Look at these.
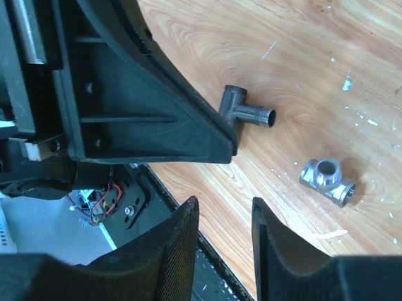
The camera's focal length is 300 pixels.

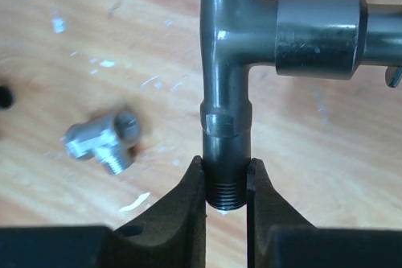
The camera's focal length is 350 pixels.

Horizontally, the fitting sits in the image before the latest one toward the right.
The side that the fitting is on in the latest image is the left.
